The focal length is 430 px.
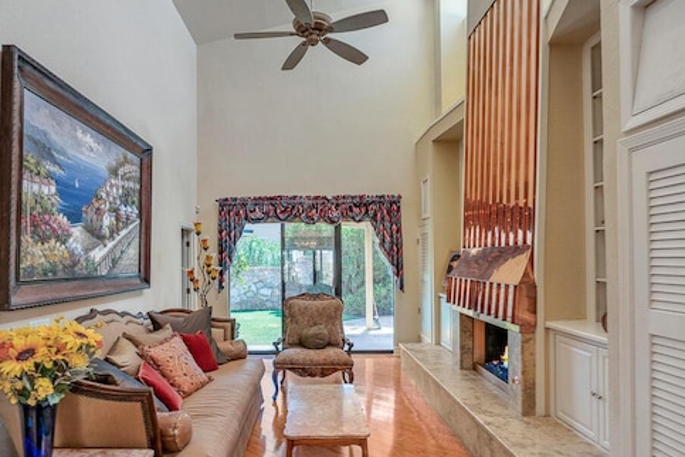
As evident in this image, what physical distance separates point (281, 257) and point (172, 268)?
6.02ft

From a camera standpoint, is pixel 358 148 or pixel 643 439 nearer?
pixel 643 439

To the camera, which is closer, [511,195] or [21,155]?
[21,155]

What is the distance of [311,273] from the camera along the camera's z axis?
6.56m

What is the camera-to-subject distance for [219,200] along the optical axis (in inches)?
250

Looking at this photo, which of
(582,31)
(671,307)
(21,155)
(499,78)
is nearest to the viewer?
(671,307)

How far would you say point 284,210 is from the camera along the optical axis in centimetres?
639

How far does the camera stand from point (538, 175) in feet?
10.5

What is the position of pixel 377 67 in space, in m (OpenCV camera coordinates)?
(0.51, -2.40, 6.68)

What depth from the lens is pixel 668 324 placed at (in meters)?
1.79

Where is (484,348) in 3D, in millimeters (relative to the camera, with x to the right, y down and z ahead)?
(1398, 1200, 4317)

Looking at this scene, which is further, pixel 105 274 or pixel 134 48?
pixel 134 48

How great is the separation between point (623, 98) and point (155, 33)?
4465 mm

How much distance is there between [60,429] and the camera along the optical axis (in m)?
1.88

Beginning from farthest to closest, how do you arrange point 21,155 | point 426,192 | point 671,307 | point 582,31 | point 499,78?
point 426,192 → point 499,78 → point 582,31 → point 21,155 → point 671,307

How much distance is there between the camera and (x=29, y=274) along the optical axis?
2.32 m

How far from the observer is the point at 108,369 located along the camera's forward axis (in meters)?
2.26

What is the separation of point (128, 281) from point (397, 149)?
4307 mm

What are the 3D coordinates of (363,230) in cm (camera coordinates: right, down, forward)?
(31, 5, 666)

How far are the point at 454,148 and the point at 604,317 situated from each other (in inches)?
133

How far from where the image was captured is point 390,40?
22.0 feet

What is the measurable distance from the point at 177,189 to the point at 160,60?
152 centimetres

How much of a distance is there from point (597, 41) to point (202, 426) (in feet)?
11.8
